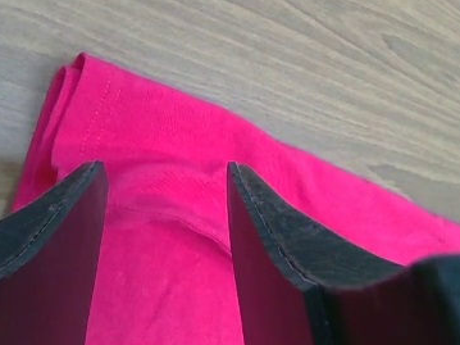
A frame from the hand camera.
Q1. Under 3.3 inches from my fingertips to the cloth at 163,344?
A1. No

